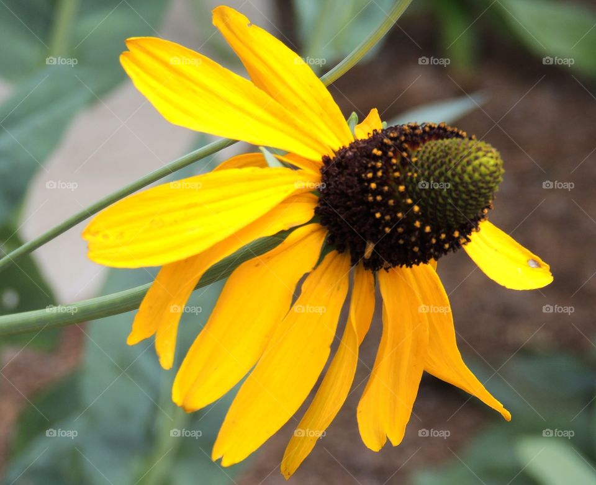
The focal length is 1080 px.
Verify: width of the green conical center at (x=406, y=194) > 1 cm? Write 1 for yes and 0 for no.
1
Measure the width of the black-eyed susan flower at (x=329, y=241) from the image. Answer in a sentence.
Side to side, the width of the black-eyed susan flower at (x=329, y=241) is about 8.8 cm.
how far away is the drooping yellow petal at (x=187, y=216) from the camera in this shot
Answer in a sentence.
The camera's distance to the drooping yellow petal at (x=187, y=216) comes out to 16.7 cm.
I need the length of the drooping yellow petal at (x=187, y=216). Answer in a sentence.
The estimate for the length of the drooping yellow petal at (x=187, y=216) is 3.7 cm.
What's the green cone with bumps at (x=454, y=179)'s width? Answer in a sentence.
A gripper closing on the green cone with bumps at (x=454, y=179) needs an opening of about 1.5 cm.
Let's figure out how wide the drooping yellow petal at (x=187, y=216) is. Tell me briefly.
The drooping yellow petal at (x=187, y=216) is roughly 1.1 cm across.
